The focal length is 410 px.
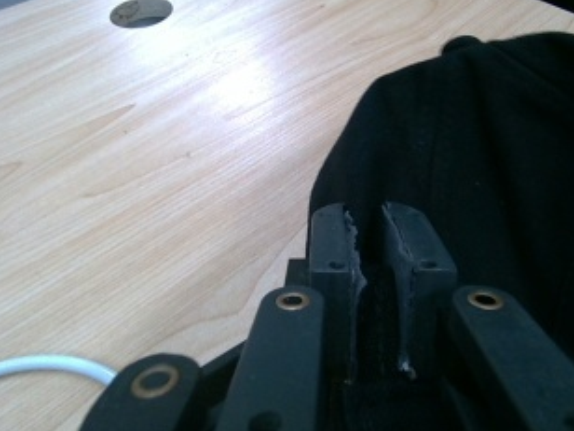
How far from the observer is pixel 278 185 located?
0.220m

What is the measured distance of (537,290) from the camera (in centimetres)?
14.8

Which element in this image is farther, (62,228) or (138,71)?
(138,71)

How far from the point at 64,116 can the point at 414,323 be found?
0.866 feet

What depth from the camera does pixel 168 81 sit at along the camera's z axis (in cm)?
28.2

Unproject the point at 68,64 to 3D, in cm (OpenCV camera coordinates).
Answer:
(-15.5, -10.8, 30.2)

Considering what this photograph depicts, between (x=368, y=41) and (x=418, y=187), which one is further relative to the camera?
(x=368, y=41)

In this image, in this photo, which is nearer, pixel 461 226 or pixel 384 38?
pixel 461 226

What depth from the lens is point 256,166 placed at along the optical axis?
229 mm

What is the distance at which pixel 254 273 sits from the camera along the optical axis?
19.0cm

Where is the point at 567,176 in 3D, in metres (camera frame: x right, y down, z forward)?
(0.110, -0.015, 0.149)

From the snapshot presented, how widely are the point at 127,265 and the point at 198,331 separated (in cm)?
5.1

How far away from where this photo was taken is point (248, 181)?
8.79 inches

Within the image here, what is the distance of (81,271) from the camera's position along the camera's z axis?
0.198 meters

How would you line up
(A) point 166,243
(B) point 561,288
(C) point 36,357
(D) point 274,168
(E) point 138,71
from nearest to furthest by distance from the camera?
1. (B) point 561,288
2. (C) point 36,357
3. (A) point 166,243
4. (D) point 274,168
5. (E) point 138,71

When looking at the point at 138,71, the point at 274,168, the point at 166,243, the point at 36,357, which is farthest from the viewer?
the point at 138,71

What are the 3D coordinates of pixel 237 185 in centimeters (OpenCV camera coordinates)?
(-2.6, -1.6, 22.2)

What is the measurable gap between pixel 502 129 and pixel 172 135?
0.597 ft

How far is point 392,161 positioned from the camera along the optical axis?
145 mm

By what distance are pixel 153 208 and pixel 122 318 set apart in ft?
0.196

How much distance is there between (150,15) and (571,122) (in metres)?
0.315

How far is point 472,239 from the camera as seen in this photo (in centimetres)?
15.0
